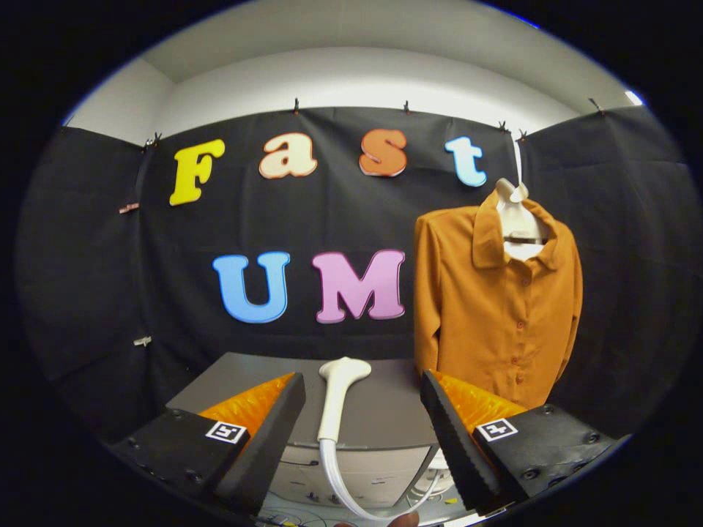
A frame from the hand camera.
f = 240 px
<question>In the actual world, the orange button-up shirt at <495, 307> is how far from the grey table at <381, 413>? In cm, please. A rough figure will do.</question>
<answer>Roughly 32 cm.</answer>
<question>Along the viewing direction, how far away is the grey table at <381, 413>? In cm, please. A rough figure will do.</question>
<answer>Roughly 36 cm.</answer>
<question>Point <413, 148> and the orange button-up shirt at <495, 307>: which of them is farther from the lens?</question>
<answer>Point <413, 148>.</answer>
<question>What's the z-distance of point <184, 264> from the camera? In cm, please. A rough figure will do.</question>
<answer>Roughly 85 cm.</answer>
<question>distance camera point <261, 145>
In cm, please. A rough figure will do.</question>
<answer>Roughly 84 cm.</answer>
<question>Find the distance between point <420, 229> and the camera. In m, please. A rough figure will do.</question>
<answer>Roughly 0.43 m.</answer>
